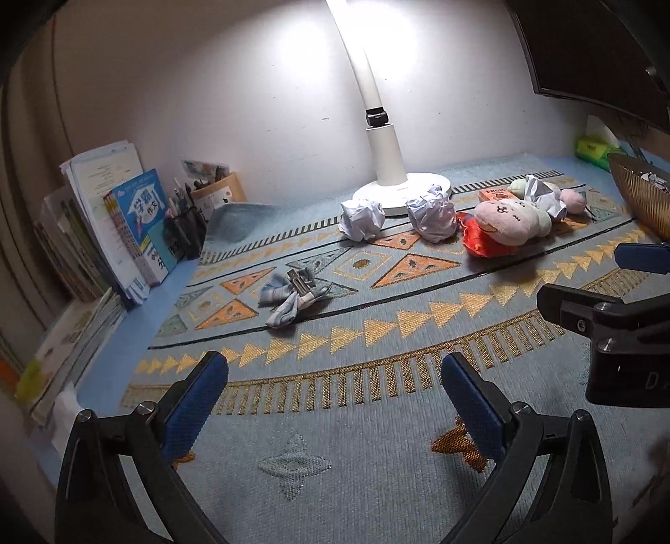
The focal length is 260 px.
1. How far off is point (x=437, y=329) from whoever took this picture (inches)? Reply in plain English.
Around 6.5 in.
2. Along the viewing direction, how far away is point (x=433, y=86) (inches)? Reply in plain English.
About 13.4 in from the camera.
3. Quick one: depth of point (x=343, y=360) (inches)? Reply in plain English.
The camera is 6.7 in from point (x=343, y=360).
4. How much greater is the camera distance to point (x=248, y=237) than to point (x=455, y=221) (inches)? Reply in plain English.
Point (x=248, y=237) is 7.2 in farther back.
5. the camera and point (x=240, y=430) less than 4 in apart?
no
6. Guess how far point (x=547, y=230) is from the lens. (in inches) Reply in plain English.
The camera is 7.3 in from point (x=547, y=230).
